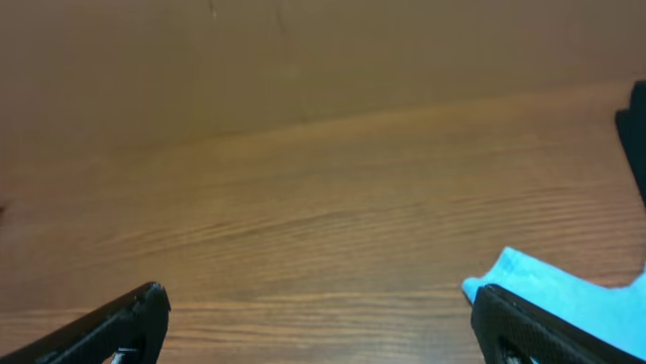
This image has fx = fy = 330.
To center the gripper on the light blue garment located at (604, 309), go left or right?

Right.

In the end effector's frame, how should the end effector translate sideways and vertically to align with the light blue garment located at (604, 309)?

23.4 cm right; 13.8 cm down.

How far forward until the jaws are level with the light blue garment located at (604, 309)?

13.0 cm.

